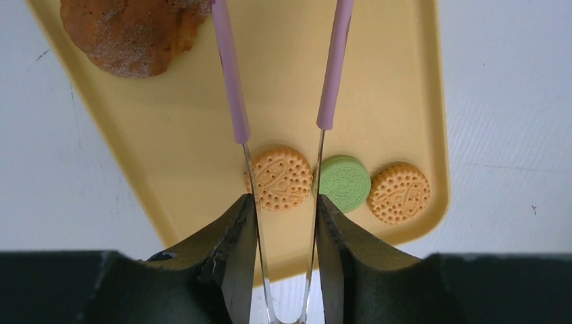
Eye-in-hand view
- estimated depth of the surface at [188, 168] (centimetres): 21
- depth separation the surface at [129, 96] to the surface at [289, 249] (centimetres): 6
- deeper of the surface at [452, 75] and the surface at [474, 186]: surface at [474, 186]
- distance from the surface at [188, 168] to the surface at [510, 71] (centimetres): 24
